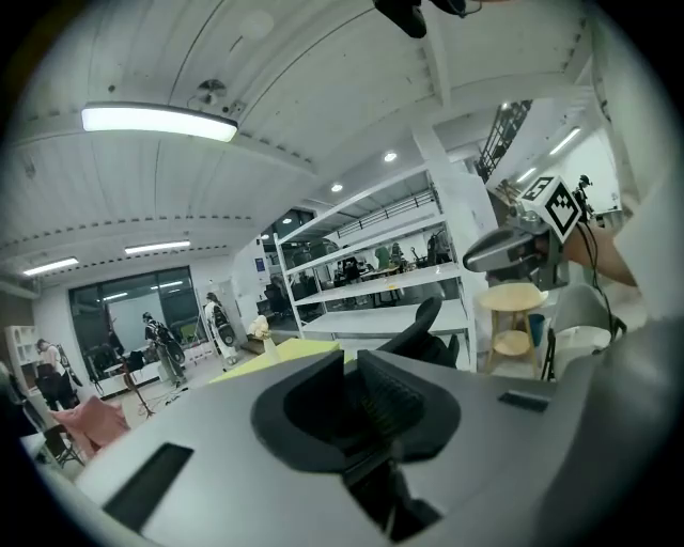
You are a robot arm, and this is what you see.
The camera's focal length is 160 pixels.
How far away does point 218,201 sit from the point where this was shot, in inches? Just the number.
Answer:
84.3
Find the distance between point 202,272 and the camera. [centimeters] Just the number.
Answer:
357.4
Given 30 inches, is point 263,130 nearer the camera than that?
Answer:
No
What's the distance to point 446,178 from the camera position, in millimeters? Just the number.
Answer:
1375
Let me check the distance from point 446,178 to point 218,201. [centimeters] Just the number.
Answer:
324.3
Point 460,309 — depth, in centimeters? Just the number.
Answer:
135.5
